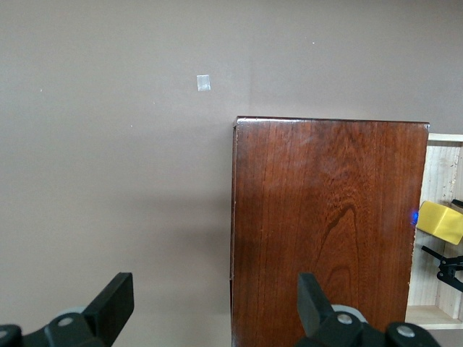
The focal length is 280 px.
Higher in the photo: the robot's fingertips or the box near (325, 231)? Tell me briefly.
In the photo, the box near (325, 231) appears higher than the robot's fingertips.

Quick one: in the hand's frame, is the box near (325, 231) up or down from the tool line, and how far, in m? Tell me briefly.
It's 0.033 meters down.

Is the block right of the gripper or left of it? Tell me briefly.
The block lies to the gripper's right.

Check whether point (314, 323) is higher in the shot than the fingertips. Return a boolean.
False.

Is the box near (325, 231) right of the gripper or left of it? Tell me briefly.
The box lies to the gripper's right.

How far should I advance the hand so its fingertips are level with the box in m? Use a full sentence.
Projected onto the approach axis, the distance from the fingertips to the box comes to 0.219 meters.

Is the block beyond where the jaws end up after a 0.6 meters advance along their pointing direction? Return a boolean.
false

